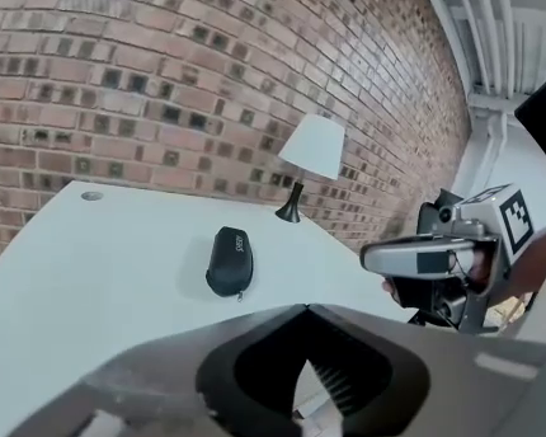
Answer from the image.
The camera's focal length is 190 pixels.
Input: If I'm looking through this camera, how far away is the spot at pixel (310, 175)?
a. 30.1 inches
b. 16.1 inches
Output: a
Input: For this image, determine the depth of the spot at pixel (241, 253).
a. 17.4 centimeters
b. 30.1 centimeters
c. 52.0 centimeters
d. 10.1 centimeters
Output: b
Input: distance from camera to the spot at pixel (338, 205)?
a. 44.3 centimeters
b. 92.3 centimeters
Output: b
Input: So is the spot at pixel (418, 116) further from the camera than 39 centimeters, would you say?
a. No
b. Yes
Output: b
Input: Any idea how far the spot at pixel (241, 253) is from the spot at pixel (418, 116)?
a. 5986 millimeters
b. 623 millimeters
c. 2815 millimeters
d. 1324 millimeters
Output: d
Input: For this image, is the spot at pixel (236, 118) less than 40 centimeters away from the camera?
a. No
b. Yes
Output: a
